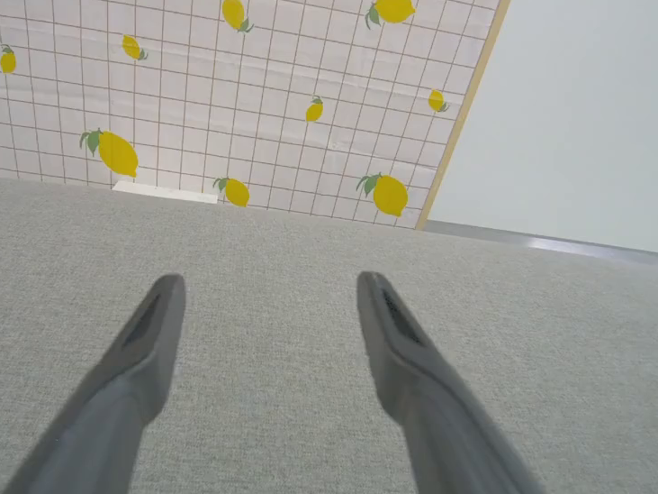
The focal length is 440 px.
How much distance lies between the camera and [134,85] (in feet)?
2.645

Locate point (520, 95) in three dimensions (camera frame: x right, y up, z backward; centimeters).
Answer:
(44.3, 35.7, -112.5)

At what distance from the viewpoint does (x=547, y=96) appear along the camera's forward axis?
1136mm

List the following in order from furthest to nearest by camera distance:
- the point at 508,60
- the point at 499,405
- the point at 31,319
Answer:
the point at 508,60 > the point at 499,405 > the point at 31,319

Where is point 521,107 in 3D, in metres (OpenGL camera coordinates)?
(0.451, 0.332, -1.142)

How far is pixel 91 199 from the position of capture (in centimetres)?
39.6

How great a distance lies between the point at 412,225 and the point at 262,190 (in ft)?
1.149

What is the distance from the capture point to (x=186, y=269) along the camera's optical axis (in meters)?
0.322

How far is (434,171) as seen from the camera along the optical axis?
994 millimetres

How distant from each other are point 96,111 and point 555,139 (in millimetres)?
1080

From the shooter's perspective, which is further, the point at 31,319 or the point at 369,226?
the point at 369,226

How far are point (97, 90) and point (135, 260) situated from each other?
0.649 m

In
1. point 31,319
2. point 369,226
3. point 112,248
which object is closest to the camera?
point 31,319

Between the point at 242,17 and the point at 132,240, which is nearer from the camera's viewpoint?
the point at 132,240

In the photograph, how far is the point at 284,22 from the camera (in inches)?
31.46

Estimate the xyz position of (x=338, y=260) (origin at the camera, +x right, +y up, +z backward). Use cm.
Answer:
(0.7, -1.1, -38.7)

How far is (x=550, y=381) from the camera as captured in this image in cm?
31.0

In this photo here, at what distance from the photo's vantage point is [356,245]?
1.376 ft

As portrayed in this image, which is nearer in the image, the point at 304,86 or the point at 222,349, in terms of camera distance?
the point at 222,349

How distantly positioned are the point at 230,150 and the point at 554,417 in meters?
0.768

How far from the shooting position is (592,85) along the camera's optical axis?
1139mm

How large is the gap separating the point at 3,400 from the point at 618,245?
1.560m

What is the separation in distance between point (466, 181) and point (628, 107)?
15.88 inches
